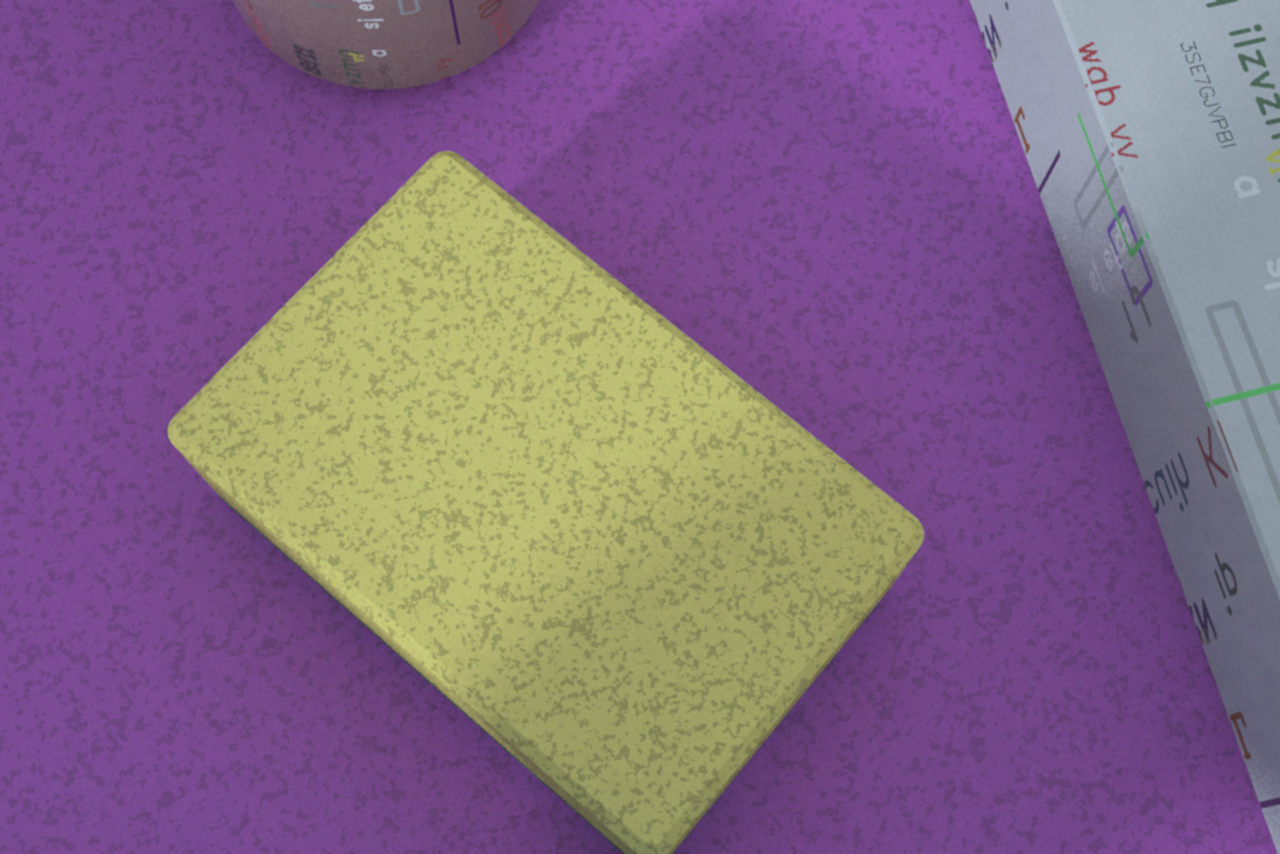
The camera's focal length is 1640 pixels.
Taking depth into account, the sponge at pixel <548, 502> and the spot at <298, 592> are sixty-two millimetres apart.
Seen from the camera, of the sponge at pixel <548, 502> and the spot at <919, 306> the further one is the spot at <919, 306>.
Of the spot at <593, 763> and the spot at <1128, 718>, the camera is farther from the spot at <1128, 718>.
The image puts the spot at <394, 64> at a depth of three hundred twenty-one millimetres.
